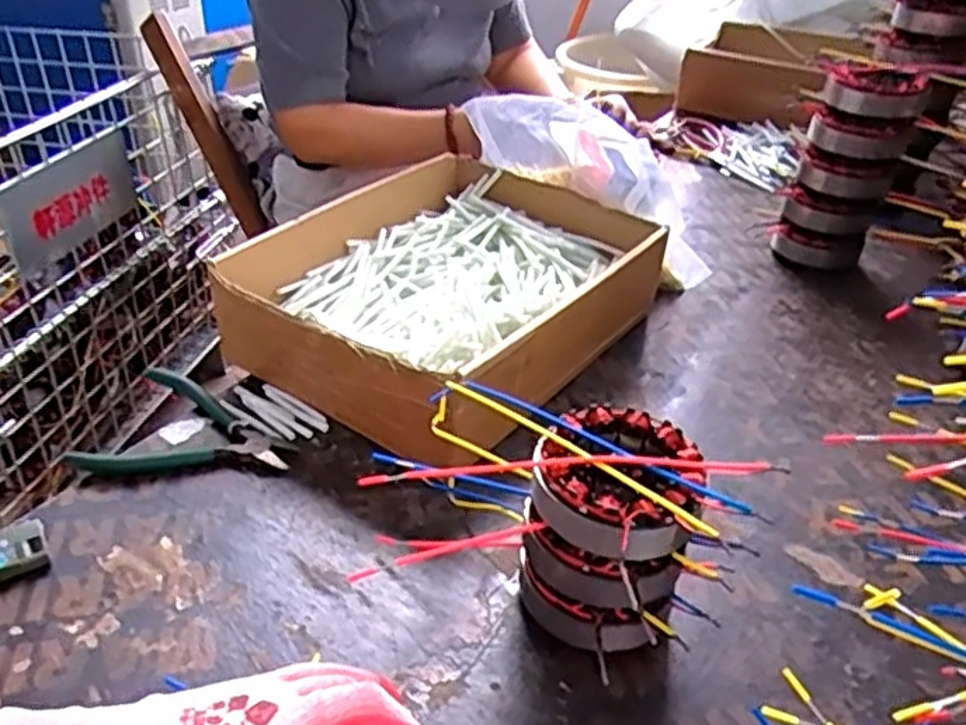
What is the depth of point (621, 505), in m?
0.41
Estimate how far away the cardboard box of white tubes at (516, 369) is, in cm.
70.4
